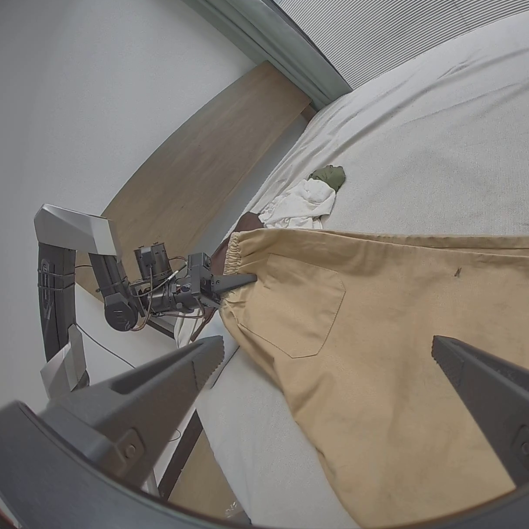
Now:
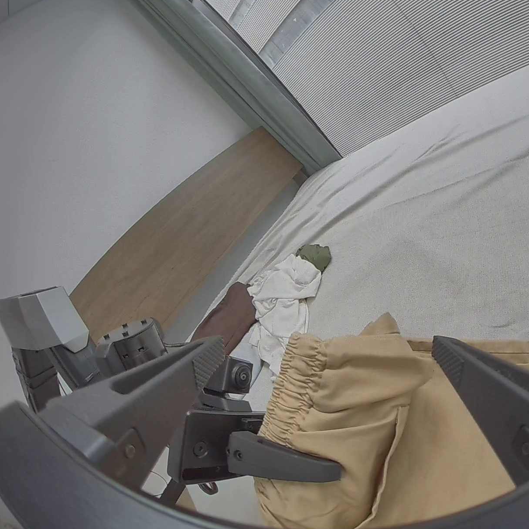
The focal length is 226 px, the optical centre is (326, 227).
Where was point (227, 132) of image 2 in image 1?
[231, 68]
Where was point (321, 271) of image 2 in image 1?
[335, 190]
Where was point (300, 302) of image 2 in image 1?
[314, 219]
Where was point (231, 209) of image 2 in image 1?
[239, 145]
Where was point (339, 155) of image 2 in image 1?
[350, 88]
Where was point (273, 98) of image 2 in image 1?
[278, 29]
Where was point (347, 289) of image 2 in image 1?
[364, 203]
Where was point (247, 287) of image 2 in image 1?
[258, 215]
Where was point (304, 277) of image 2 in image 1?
[318, 195]
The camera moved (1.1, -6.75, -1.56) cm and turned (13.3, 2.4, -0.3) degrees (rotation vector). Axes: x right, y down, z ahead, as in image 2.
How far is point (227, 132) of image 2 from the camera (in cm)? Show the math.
Same point in image 1: (231, 68)
Lens distortion: too large to triangulate
Estimated depth ≈ 127.9 cm
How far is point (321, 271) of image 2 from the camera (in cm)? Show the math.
Same point in image 1: (335, 190)
Lens distortion: small
Corrected for the turn = (335, 190) rotated by (-13.3, -2.4, 0.3) degrees = (325, 243)
Parallax in y = 243 − 271 = -28 px
Pixels from centre = 243 − 227 = 16 px
Depth = (focal length × move down − pixels from centre × move ahead) / parallax = (226 × (-6.75) − 16 × (-1.56)) / (-28) = (-1525.5 − (-24.96)) / (-28) = -1500.54 / (-28) = 53.6 cm
